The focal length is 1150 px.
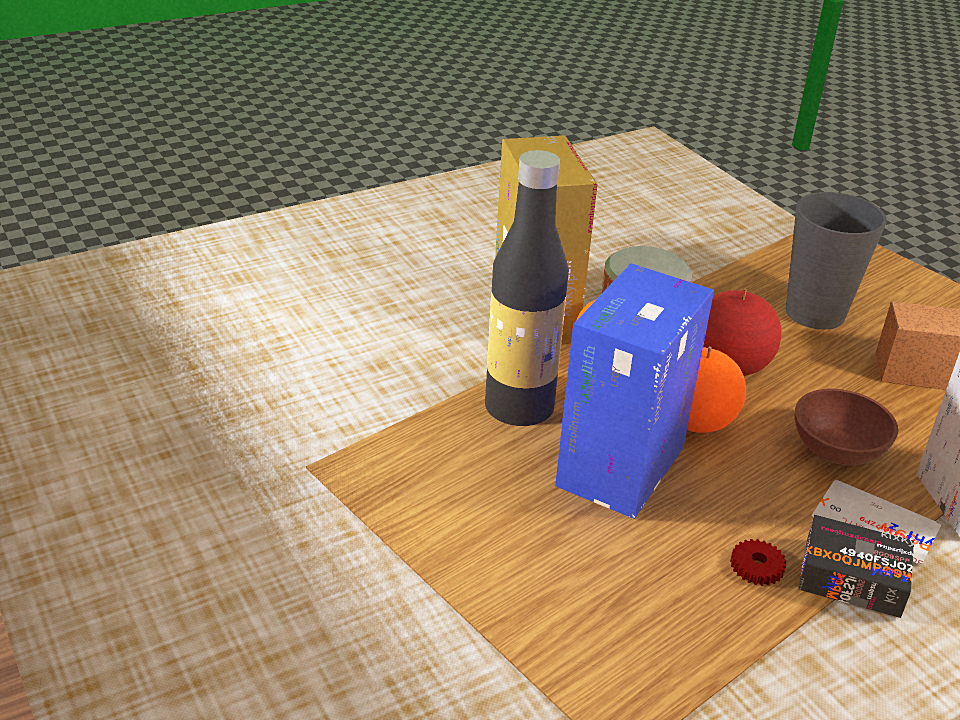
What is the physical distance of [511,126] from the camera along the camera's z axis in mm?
3424

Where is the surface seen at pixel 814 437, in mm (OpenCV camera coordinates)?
(267, 62, 915)

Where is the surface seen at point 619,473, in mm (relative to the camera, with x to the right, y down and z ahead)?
(105, 85, 859)

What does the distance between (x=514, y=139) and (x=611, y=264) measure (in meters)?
0.166

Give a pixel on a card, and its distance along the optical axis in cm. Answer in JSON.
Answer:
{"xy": [878, 516], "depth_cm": 88.9}

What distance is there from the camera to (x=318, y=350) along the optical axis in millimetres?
1039

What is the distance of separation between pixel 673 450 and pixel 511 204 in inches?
10.49

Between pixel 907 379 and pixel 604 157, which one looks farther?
pixel 604 157

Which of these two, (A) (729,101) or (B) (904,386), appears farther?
(A) (729,101)

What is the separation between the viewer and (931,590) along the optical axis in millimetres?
832

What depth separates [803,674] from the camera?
0.765 m

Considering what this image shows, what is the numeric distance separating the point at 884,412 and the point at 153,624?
59.8 cm

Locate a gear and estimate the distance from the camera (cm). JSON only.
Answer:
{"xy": [754, 569], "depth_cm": 82.7}

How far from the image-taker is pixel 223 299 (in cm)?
109.9

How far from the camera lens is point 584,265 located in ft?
3.321

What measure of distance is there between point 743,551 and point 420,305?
41.3 cm

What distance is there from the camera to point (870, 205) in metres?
1.073

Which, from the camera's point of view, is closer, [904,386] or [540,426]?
[540,426]

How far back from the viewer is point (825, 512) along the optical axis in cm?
89.0
